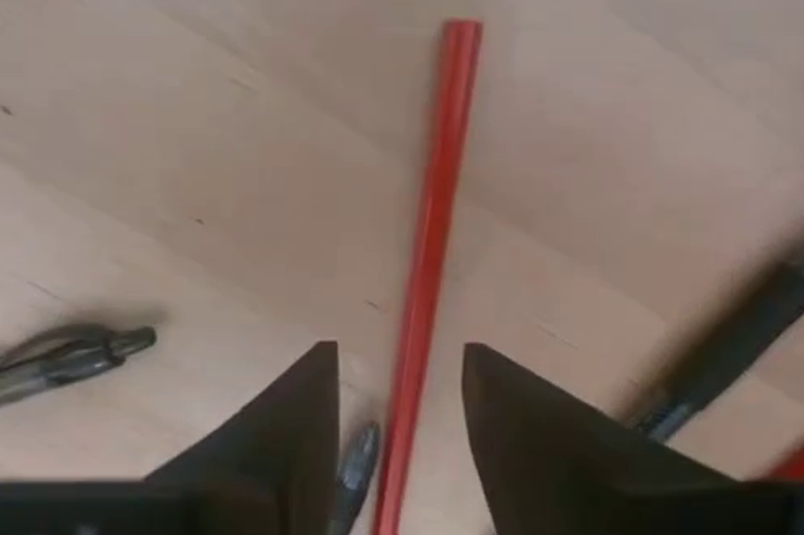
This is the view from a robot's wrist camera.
How far is the red pencil at (x=459, y=30) in front of your fingers, counting only the direction they point (centimeters)? 2.4cm
What's the left-right separation from the fingertips to the red pencil at (x=459, y=30) (centimeters)? Right by 0.9cm
In this camera frame, is the red pencil at (x=459, y=30) above or below where the gripper is pointing, i.e. should it move up or down? Up
